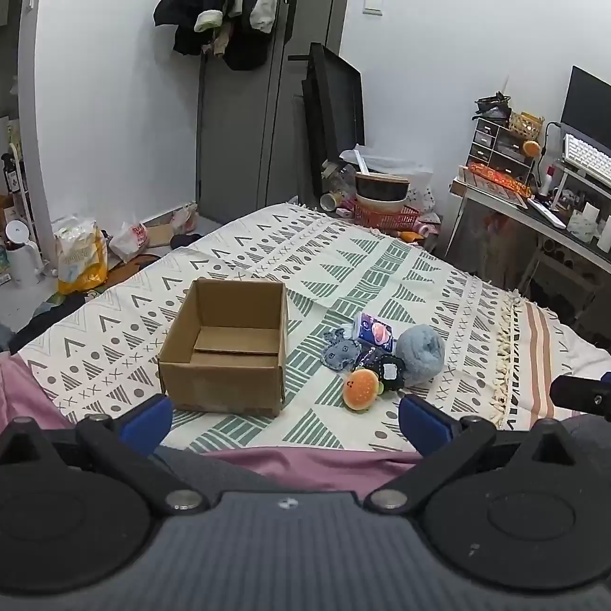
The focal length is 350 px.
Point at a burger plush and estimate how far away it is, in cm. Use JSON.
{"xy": [361, 389], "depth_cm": 46.5}
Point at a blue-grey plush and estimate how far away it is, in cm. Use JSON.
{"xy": [340, 354], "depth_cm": 53.2}
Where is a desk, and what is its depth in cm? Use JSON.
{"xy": [553, 229], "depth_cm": 65.5}
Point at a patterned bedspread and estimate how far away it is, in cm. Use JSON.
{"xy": [338, 263], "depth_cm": 79.0}
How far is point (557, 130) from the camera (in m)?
0.774
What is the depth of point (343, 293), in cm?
70.5
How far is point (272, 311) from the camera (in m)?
0.580
